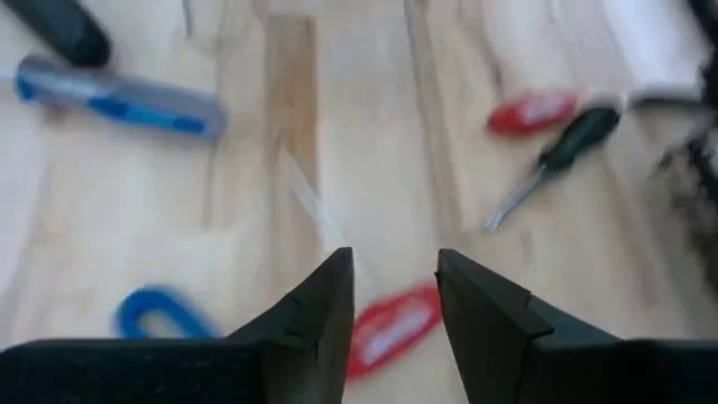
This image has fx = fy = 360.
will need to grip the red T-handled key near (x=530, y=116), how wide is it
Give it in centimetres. 2.6 cm
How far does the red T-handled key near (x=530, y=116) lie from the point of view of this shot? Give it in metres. 0.250 m
